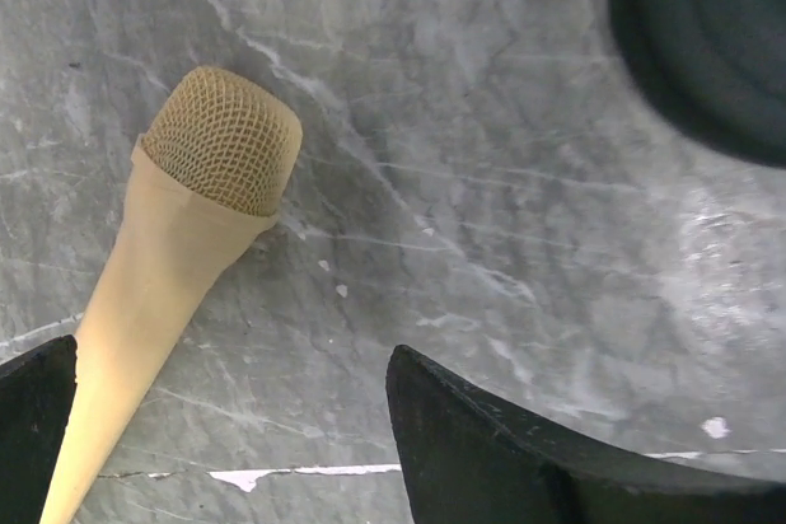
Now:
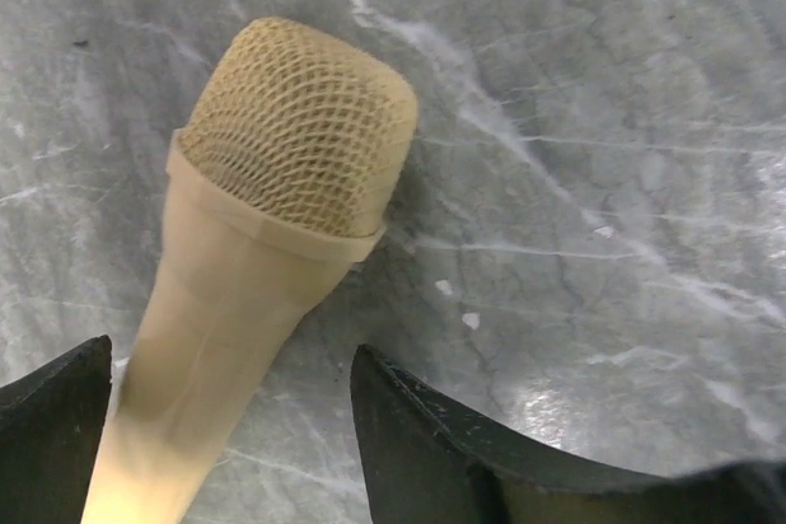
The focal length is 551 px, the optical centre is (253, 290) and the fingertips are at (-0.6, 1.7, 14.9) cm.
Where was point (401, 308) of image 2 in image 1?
[294, 279]
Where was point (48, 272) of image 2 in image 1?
[29, 239]
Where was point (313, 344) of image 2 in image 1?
[230, 304]
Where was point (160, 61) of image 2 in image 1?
[134, 85]
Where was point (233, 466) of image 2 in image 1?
[163, 402]
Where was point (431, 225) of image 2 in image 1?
[317, 220]
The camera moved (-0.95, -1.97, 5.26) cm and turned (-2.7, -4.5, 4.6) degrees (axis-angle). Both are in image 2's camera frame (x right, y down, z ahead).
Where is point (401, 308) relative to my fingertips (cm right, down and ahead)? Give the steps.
In image 1: (294, 279)
Lens distortion: small
With the camera's turn undone = (294, 279) rotated by (2.7, 4.5, -4.6) degrees = (336, 248)
Disparity in x = 336 - 401 = -65 px
Pixels from centre = 336 - 253 = 83 px
Depth = (focal length * move right - pixels from centre * move ahead) / disparity = (551 * (-0.95) - 83 * 5.26) / (-65) = (-523.45 - 436.58) / (-65) = -960.03 / (-65) = 14.8 cm
Right of the camera = (x - centre x) * depth / focal length = (401 - 253) * 14.8 / 551 = 4.0 cm
Down from the camera = (y - centre y) * depth / focal length = (308 - 290) * 14.8 / 551 = 0.5 cm
From the fingertips = (right, down, depth) - fingertips = (4.0, 0.5, 14.8) - (-0.6, 1.7, 14.9) = (4.6, -1.2, -0.1) cm
Would closing now pinch that exact spot? maybe
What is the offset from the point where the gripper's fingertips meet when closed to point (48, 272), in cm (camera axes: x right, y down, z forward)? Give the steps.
In image 1: (29, 239)
Lens distortion: small
With the camera's turn undone = (29, 239) rotated by (2.7, 4.5, -4.6) degrees = (73, 231)
Disparity in y = 231 - 272 = -41 px
Pixels from centre = 231 - 290 = -59 px
Depth = (focal length * move down - pixels from centre * move ahead) / disparity = (551 * (-1.97) - (-59) * 5.26) / (-41) = (-1085.47 - (-310.34)) / (-41) = -775.13 / (-41) = 18.9 cm
Right of the camera = (x - centre x) * depth / focal length = (48 - 253) * 18.9 / 551 = -7.0 cm
Down from the camera = (y - centre y) * depth / focal length = (272 - 290) * 18.9 / 551 = -0.6 cm
From the fingertips = (right, down, depth) - fingertips = (-7.0, -0.6, 18.9) - (-0.6, 1.7, 14.9) = (-6.4, -2.3, 4.0) cm
Would closing now pinch that exact spot? no
